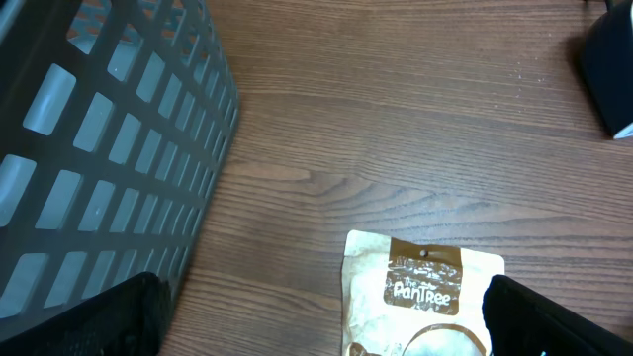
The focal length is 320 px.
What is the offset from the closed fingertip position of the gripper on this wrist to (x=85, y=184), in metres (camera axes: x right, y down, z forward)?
(-0.112, -0.031, 0.059)

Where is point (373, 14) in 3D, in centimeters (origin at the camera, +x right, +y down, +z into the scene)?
(6.8, -20.0, 38.8)

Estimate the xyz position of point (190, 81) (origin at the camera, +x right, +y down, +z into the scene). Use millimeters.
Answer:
(-92, -70, 231)

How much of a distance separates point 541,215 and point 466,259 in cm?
9.0

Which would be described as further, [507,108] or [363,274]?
[507,108]

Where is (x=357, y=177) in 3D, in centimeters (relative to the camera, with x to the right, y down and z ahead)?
(4.3, -0.1, 34.5)

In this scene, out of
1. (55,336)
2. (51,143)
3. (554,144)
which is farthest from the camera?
(554,144)

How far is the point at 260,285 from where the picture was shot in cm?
32.8

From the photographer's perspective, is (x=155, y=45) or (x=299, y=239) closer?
(x=155, y=45)

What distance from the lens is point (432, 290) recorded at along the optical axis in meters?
0.314

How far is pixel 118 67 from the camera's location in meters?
0.158

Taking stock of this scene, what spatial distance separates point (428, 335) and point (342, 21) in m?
0.358

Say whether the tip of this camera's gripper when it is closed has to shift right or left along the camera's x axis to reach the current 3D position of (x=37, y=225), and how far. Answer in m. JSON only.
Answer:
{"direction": "left", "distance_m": 0.118}

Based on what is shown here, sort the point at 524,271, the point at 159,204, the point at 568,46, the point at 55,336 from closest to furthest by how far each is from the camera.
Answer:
1. the point at 55,336
2. the point at 159,204
3. the point at 524,271
4. the point at 568,46

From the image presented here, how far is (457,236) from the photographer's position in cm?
32.3

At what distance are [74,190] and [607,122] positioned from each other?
17.81 inches

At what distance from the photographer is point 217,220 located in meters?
0.346

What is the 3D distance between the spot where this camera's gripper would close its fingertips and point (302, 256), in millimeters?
241

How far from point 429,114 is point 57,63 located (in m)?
0.323

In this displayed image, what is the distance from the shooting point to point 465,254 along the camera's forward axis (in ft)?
1.042

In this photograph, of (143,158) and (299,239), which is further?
(299,239)

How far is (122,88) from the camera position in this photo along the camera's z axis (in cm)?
16.3

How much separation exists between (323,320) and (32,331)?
0.932 ft

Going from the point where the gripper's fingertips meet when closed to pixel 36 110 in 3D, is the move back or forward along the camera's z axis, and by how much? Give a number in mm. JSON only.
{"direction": "forward", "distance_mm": 27}

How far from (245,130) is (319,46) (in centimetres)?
13.4

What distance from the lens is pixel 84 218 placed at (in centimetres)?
16.0

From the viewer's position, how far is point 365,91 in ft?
1.202
